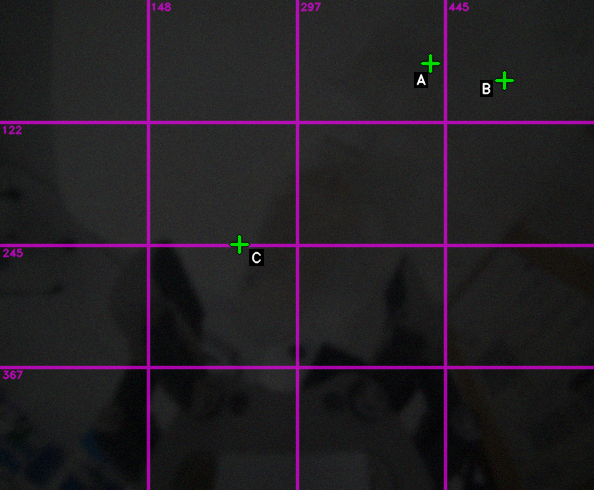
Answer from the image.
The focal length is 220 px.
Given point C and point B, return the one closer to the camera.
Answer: point B
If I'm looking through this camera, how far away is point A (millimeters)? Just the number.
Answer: 136
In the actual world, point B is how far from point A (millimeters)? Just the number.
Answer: 50
